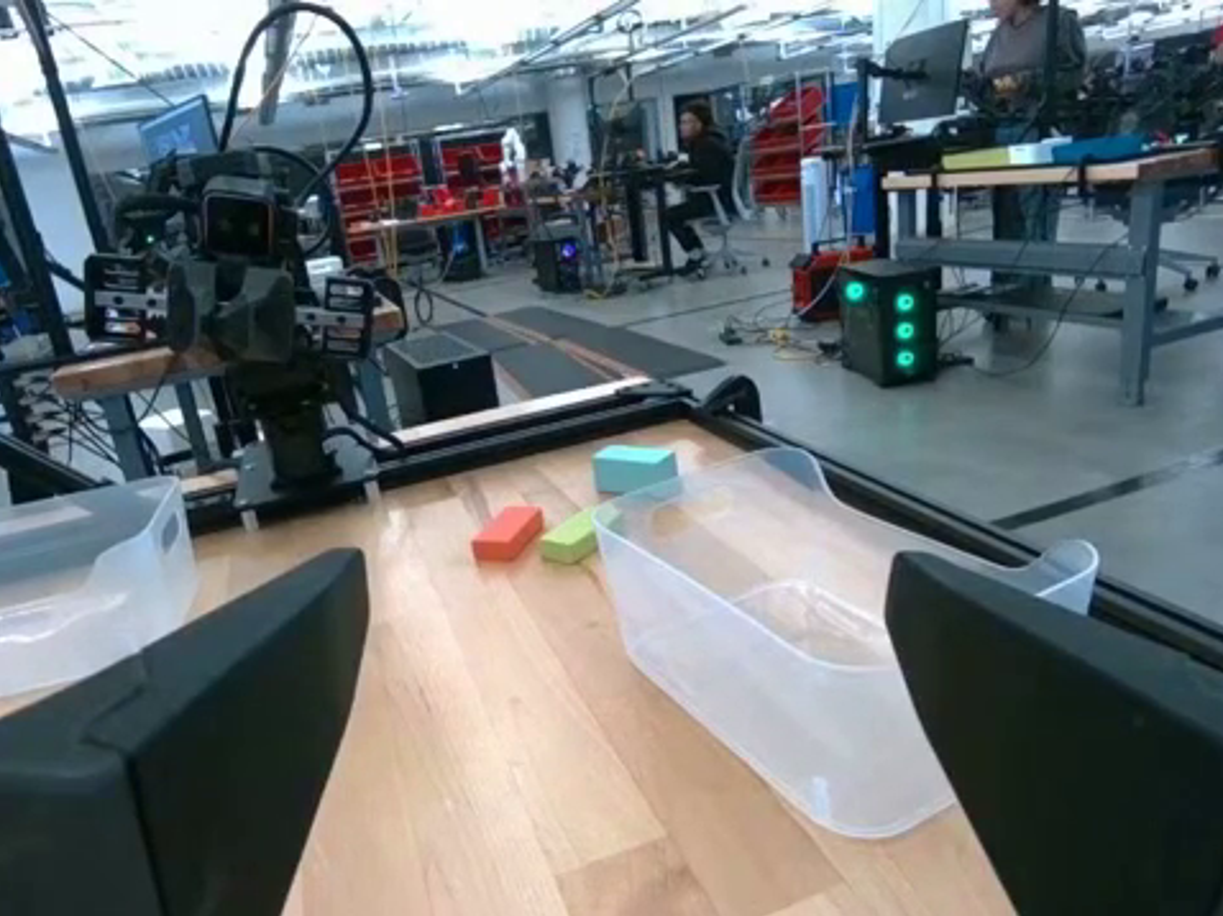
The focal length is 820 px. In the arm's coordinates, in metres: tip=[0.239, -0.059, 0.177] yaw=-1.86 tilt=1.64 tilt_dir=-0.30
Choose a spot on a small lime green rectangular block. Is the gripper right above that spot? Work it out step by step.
Small lime green rectangular block: pixel (571, 541)
Where the gripper would land: below the picture
Gap right in the picture ≈ -0.018 m
Gap up in the picture ≈ 0.410 m
Picture right, in the arm's axes = (cos(yaw), sin(yaw)) = (cos(-1.86), sin(-1.86)) = (-0.285, -0.958)
Picture up, in the arm's axes = (-sin(yaw), cos(yaw)) = (0.958, -0.285)
Move = gap right × picture right + gap up × picture up = -0.018 × (-0.285, -0.958) + 0.410 × (0.958, -0.285) = (0.398, -0.100) m
Target = tip + move = (0.239, -0.059) + (0.398, -0.100) = (0.637, -0.159) m
Distance to move = √(0.398² + (-0.100)²) = 0.410 m
Lined up (within 0.02 m)? 0.410 ≥ 0.02, so no
